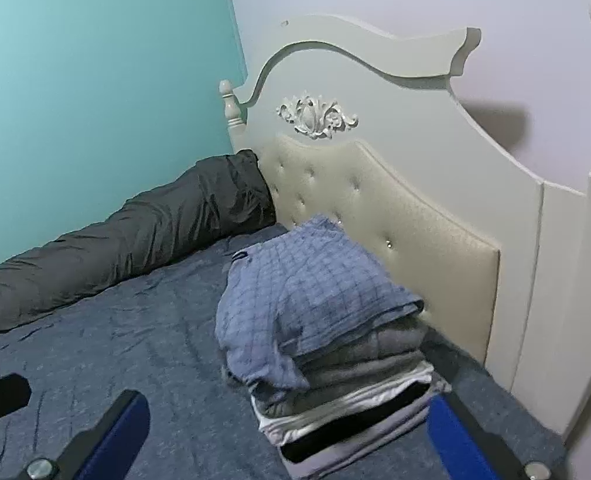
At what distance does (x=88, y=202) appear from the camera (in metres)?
1.30

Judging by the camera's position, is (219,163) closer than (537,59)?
No

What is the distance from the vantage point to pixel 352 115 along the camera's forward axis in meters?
0.67

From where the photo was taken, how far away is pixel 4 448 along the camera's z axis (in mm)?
505

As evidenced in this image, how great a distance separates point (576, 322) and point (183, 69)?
1496 mm

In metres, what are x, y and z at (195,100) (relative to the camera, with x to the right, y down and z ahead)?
(-0.404, -0.588, 1.377)

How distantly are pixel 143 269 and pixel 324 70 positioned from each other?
881mm

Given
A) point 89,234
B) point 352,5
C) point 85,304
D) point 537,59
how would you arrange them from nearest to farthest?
point 537,59, point 352,5, point 85,304, point 89,234

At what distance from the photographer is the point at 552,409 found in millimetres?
383

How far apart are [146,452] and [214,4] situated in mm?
1584

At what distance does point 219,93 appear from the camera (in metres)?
1.41

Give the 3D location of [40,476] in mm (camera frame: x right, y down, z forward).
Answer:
(-64, 55, 57)

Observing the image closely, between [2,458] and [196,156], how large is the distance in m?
1.29

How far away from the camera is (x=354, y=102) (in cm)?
65.0

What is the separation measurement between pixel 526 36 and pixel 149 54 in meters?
1.34

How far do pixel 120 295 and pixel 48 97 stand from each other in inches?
34.41

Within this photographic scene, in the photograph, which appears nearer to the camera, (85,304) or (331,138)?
(331,138)

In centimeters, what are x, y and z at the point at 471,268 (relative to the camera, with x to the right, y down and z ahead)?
(26.3, 3.6, 49.0)

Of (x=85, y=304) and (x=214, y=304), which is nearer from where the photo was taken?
(x=214, y=304)

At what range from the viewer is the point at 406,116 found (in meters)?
0.54

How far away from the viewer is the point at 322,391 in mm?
421

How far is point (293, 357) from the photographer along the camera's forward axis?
389 millimetres

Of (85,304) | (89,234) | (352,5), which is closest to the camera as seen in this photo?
(352,5)
